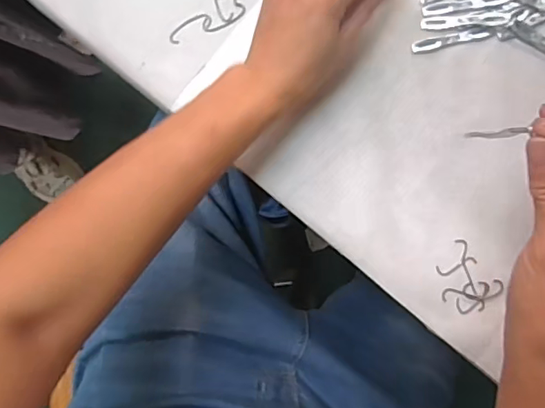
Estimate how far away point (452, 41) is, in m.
0.409
